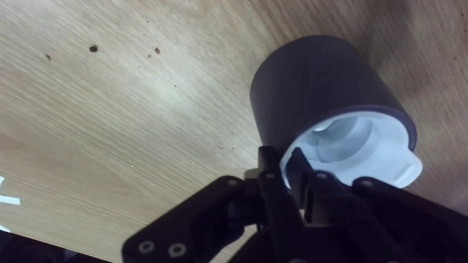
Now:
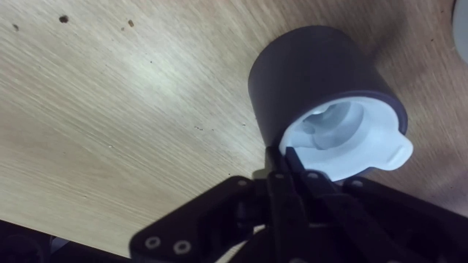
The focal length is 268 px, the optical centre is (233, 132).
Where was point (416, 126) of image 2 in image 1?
[438, 142]
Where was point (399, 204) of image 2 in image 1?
on the gripper
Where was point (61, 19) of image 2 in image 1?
[91, 48]
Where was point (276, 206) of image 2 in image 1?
on the gripper
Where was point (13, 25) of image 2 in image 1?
[46, 55]
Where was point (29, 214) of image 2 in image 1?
[51, 231]
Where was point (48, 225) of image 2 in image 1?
[69, 241]
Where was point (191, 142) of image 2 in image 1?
[211, 160]
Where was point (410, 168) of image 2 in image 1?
[431, 182]
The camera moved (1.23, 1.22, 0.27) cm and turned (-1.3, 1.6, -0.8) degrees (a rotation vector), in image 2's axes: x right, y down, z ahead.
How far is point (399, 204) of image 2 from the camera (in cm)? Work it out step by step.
In image 1: it moves with the camera, so can't triangulate
Depth: about 10.6 cm
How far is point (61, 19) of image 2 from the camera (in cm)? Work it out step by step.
In image 1: (91, 48)
Lens distortion: small
With the camera's turn undone = (91, 48) rotated by (1.3, -1.6, 0.8) degrees = (81, 38)
Parallax in x = 81 - 61 = 20 px
Pixels from centre = 81 - 233 = -152 px
Depth = (focal length * move right - pixels from centre * move ahead) / parallax = (268 * 1.23 - (-152) * 0.27) / 20 = (329.64 - (-41.04)) / 20 = 370.68 / 20 = 18.5 cm
